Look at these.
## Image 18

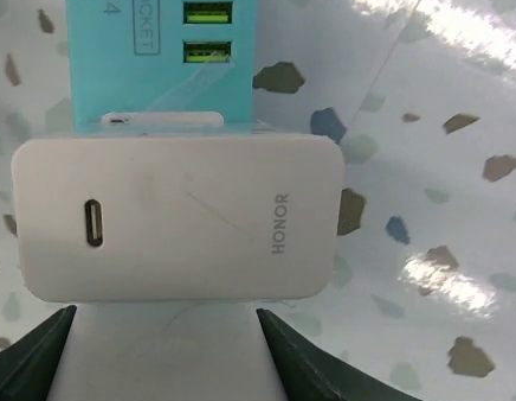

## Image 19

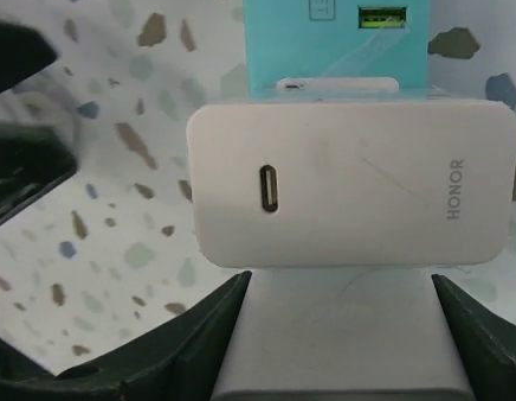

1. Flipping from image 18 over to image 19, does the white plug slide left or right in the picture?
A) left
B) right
B) right
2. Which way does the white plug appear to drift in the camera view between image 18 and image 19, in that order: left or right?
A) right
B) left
A) right
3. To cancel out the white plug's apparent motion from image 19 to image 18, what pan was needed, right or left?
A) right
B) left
B) left
